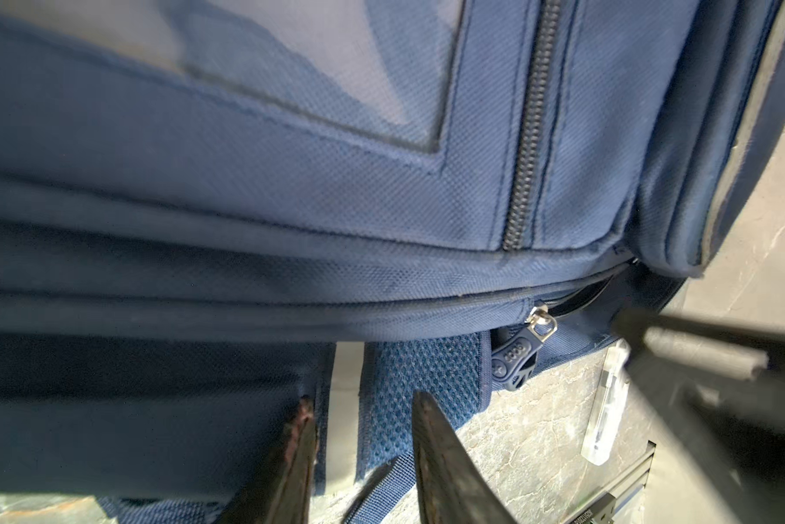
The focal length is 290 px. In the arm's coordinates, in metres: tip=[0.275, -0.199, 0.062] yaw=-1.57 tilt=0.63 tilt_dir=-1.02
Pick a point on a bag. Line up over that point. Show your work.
Bag: at (367, 224)
Spot straight below the gripper: (350, 406)
Gap right in the picture ≈ -0.004 m
Gap up in the picture ≈ 0.060 m
Picture right, in the arm's axes = (cos(yaw), sin(yaw)) = (cos(-1.57), sin(-1.57)) = (0.001, -1.000)
Picture up, in the arm's axes = (-sin(yaw), cos(yaw)) = (1.000, 0.001)
Move = gap right * picture right + gap up * picture up = -0.004 * (0.001, -1.000) + 0.060 * (1.000, 0.001) = (0.060, 0.004) m
New position = tip + move = (0.275, -0.199) + (0.060, 0.004) = (0.335, -0.195) m
Length of the move = sqrt(0.060^2 + 0.004^2) = 0.060 m
Lined up to begin with (within 0.02 m)? 0.060 >= 0.02, so no
